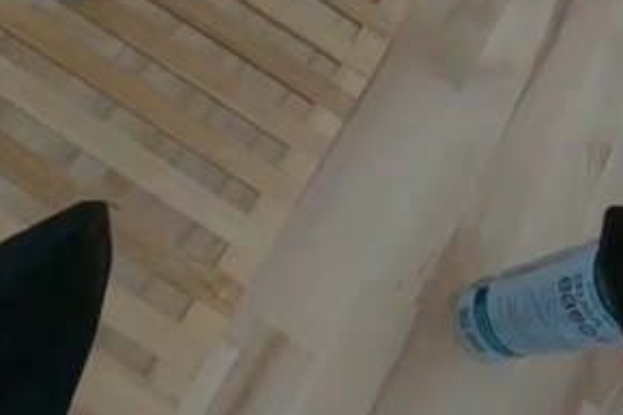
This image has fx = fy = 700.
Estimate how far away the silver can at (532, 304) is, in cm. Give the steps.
Physical span: about 5.1 cm
Opposite edges: (522, 266), (545, 351)
Span in pixels = sqrt((545 - 522)^2 + (351 - 266)^2) = 88 px
Depth = focal length * physical span / span in pixels = 700 * 5.1 / 88 = 40.6 cm
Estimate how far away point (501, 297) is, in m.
0.441
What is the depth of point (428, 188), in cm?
53.2
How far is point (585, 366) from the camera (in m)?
0.515
